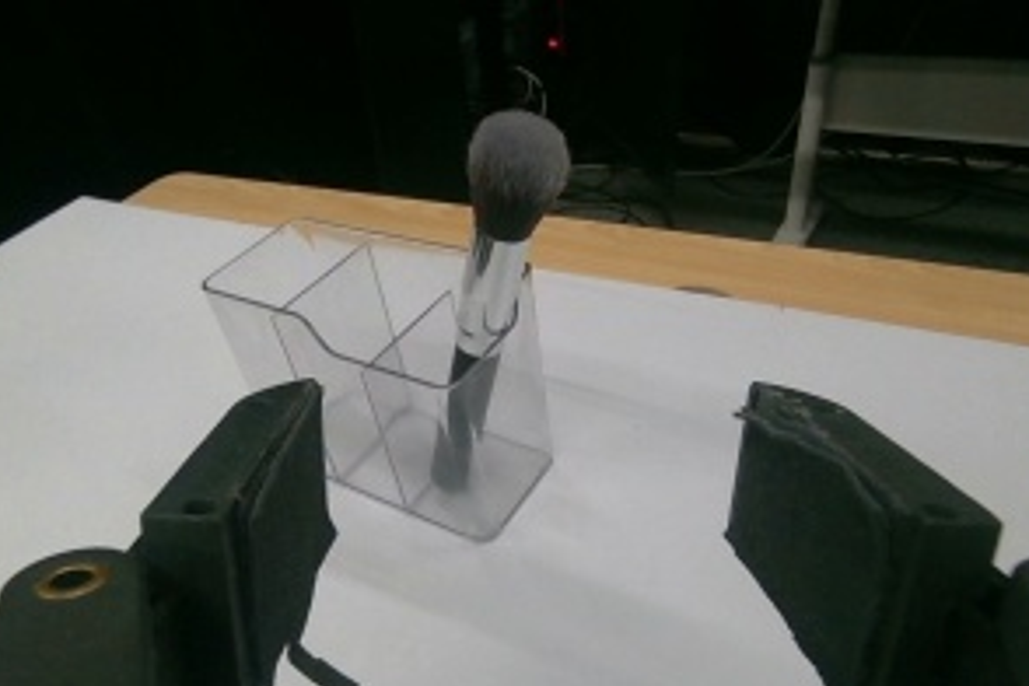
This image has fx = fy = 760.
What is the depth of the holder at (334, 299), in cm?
32.0
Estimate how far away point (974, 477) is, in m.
0.301
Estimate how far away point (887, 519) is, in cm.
7.3
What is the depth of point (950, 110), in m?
1.371
